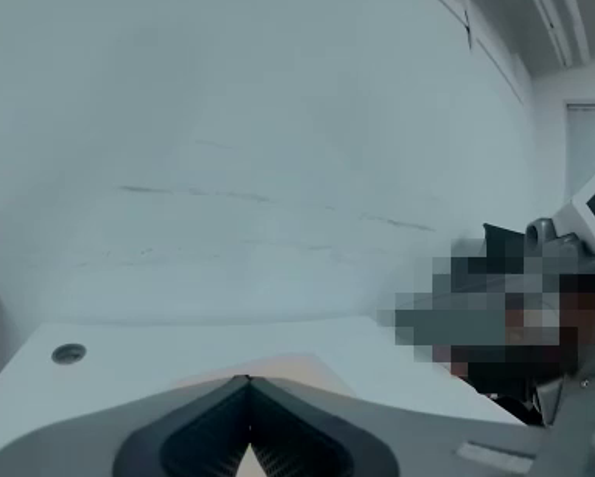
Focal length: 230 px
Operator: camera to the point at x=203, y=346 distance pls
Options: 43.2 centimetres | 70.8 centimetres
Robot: 43.2 centimetres
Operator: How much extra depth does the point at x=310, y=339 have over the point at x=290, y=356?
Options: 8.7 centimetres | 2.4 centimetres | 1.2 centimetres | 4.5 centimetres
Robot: 8.7 centimetres
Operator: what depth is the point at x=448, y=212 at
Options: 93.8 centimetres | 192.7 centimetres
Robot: 93.8 centimetres
